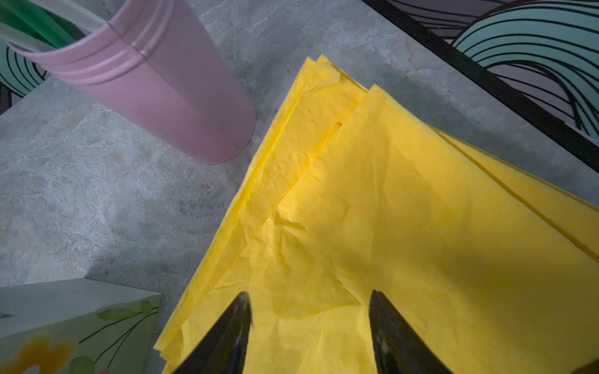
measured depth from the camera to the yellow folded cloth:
14.2 centimeters
